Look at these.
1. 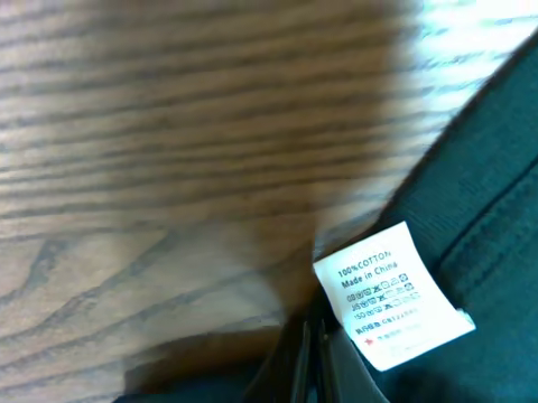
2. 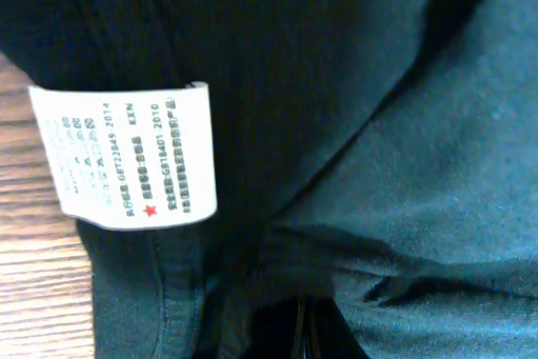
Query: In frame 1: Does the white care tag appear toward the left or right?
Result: Right
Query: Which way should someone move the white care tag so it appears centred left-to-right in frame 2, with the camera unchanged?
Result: Right
